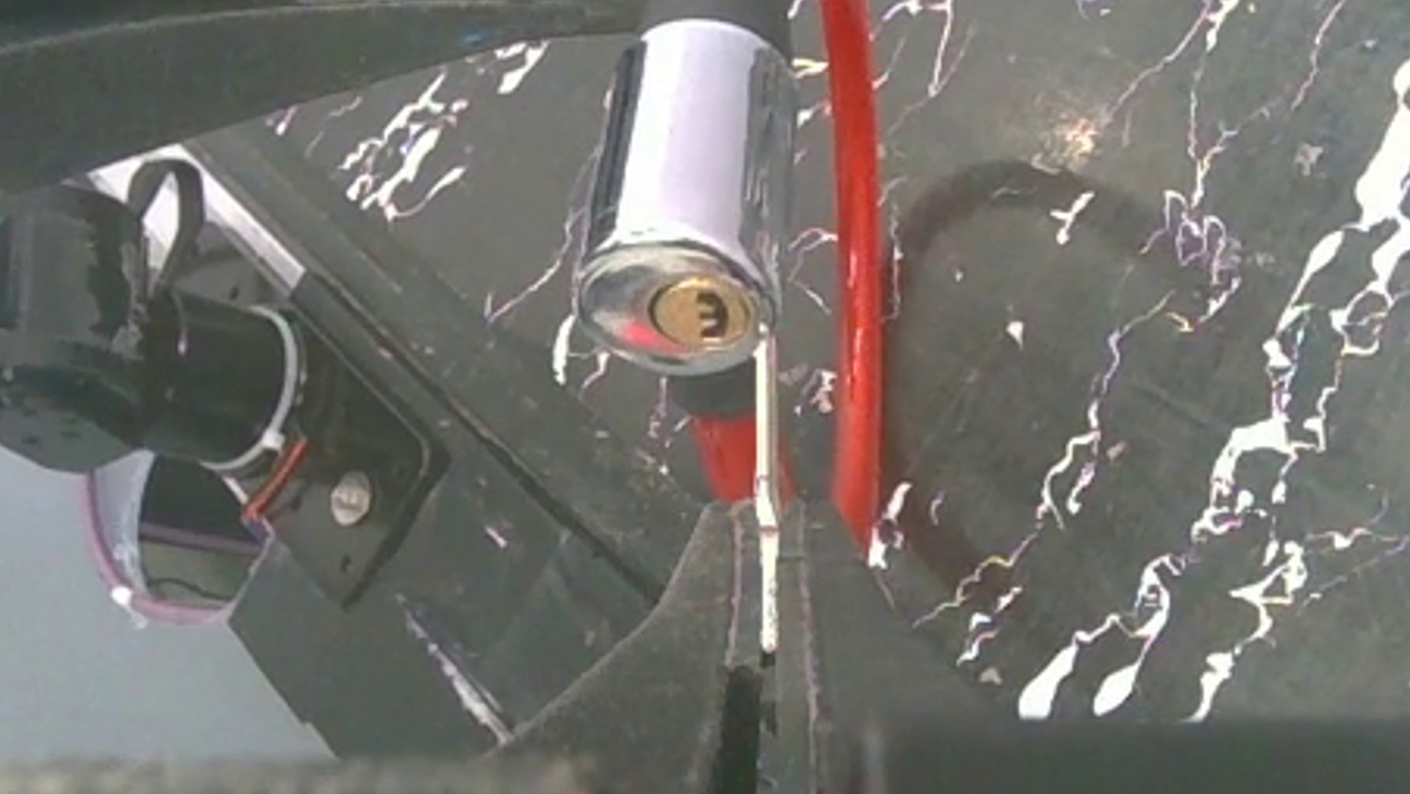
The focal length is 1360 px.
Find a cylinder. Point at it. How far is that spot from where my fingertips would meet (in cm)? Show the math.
Where the fingertips would meet: at (724, 518), depth ≈ 14.9 cm
Cylinder: at (679, 298), depth ≈ 15.3 cm
Ahead = object depth − fingertip depth = 15.3 − 14.9 = 0.4 cm
Right of the fingertips ≈ -0.5 cm
Down from the fingertips ≈ -2.4 cm
Straight-line distance = √(ahead² + right² + down²) = √(0.4² + (-0.5)² + (-2.4)²) = 2.5 cm
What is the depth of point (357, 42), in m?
0.200
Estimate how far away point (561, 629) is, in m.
0.440
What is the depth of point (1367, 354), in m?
0.323
